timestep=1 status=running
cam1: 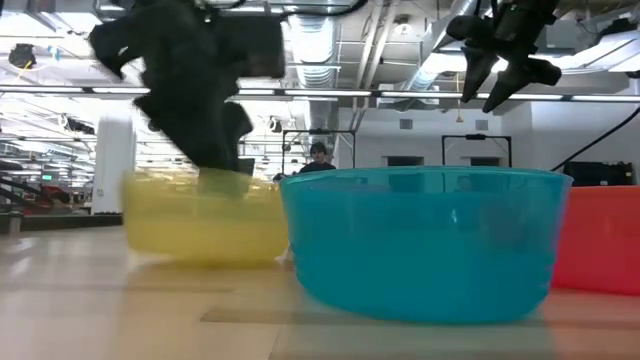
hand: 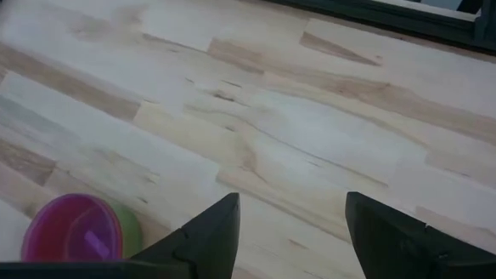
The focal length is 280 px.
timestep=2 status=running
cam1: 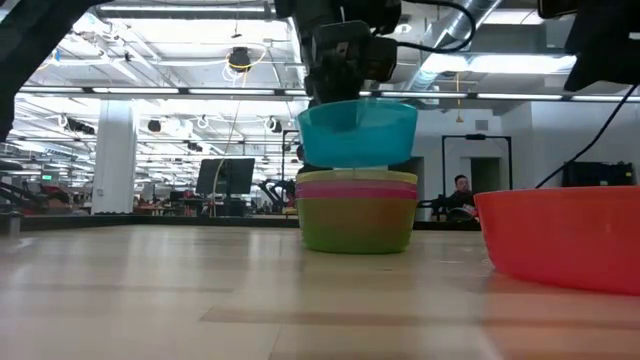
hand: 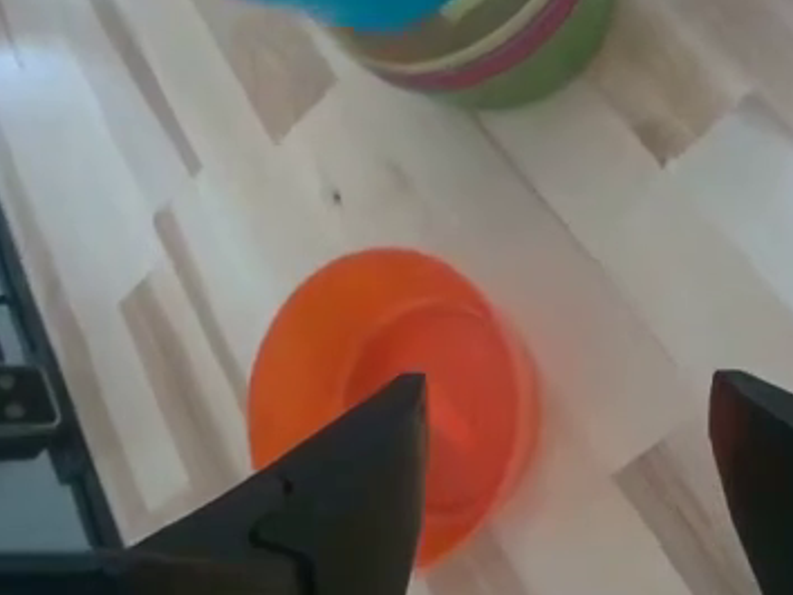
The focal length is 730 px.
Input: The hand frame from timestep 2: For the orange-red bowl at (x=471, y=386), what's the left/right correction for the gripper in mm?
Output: left 22
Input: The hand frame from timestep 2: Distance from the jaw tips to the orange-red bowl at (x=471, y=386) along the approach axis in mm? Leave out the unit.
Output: 164
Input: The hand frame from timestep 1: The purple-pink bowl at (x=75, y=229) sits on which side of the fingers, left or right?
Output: left
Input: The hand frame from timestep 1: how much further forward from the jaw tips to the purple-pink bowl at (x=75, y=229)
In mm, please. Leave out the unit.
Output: 182
